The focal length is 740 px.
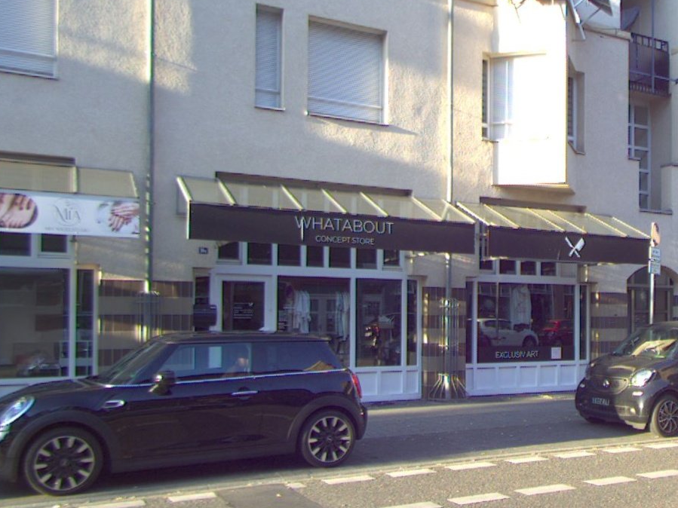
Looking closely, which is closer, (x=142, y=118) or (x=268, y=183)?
(x=142, y=118)

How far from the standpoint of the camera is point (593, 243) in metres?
13.3

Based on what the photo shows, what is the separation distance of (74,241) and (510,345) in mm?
7864

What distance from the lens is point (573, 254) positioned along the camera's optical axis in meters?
13.3

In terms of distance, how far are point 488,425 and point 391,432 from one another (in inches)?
58.1

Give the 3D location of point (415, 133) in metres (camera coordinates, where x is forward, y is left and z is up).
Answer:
(13.84, -1.42, 2.12)

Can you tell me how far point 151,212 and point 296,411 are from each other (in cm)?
533

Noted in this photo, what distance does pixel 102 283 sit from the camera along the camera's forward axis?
12.0 meters

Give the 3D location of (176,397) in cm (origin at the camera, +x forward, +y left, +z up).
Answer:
(770, 155, -136)

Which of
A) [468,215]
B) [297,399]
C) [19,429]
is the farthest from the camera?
[468,215]

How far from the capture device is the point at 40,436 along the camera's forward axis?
7.25m

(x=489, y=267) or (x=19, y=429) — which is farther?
(x=489, y=267)

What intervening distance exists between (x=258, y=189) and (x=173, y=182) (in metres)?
1.29

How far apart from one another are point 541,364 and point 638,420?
5203 mm

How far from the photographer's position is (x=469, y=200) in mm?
14106

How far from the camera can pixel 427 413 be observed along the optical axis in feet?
37.3

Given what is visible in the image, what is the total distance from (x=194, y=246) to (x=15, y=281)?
2551mm

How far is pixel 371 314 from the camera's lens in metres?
14.3

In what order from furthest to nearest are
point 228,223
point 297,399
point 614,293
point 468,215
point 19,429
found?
point 614,293 → point 468,215 → point 228,223 → point 297,399 → point 19,429

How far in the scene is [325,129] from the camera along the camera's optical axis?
1328 cm

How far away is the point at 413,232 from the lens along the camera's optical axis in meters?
12.2

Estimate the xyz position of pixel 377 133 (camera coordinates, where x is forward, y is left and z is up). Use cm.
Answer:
(1359, -73, 207)

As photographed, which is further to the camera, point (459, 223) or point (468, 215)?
point (468, 215)
